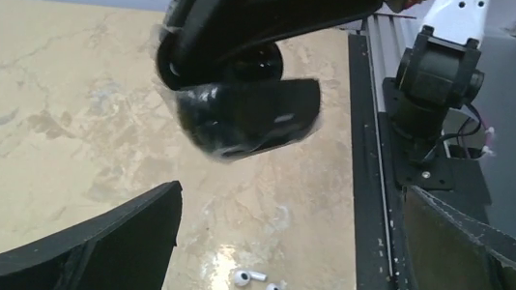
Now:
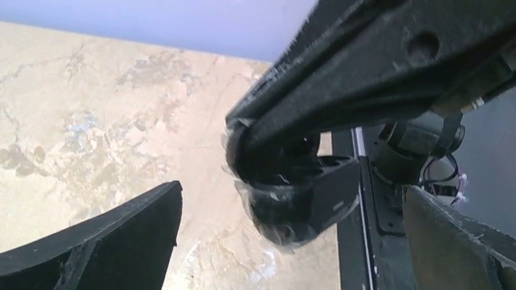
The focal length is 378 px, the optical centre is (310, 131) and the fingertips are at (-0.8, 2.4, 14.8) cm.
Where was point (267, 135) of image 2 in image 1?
[191, 39]
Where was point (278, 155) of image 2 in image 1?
[225, 72]
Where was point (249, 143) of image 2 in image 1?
[178, 52]
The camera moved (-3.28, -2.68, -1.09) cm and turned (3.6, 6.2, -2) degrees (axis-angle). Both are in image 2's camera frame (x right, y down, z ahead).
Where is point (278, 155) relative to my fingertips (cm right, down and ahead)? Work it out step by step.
In image 1: (225, 72)
Lens distortion: small
Without the rotation = (225, 72) rotated by (-3.6, -6.2, 2) degrees = (183, 91)
Disparity in x = 183 − 278 = -95 px
Pixels from centre = 183 − 310 = -127 px
Depth = (focal length × move right − pixels from centre × move ahead) / disparity = (378 × (-3.28) − (-127) × (-1.09)) / (-95) = (-1239.84 − 138.43) / (-95) = -1378.27 / (-95) = 14.5 cm
Right of the camera = (x − centre x) × depth / focal length = (278 − 310) × 14.5 / 378 = -1.2 cm
Down from the camera = (y − centre y) × depth / focal length = (155 − 131) × 14.5 / 378 = 0.9 cm
From the fingertips = (right, down, depth) − fingertips = (-1.2, 0.9, 14.5) − (-0.8, 2.4, 14.8) = (-0.4, -1.5, -0.3) cm
Between the fingers? maybe
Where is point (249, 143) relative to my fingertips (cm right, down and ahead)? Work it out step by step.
In image 1: (178, 52)
Lens distortion: small
Without the rotation = (178, 52) rotated by (-3.6, -6.2, 2) degrees = (135, 68)
Disparity in x = 135 − 249 = -114 px
Pixels from centre = 135 − 310 = -175 px
Depth = (focal length × move right − pixels from centre × move ahead) / disparity = (378 × (-3.28) − (-175) × (-1.09)) / (-114) = (-1239.84 − 190.75) / (-114) = -1430.59 / (-114) = 12.5 cm
Right of the camera = (x − centre x) × depth / focal length = (249 − 310) × 12.5 / 378 = -2.0 cm
Down from the camera = (y − centre y) × depth / focal length = (143 − 131) × 12.5 / 378 = 0.4 cm
From the fingertips = (right, down, depth) − fingertips = (-2.0, 0.4, 12.5) − (-0.8, 2.4, 14.8) = (-1.2, -2.0, -2.3) cm
Between the fingers? no
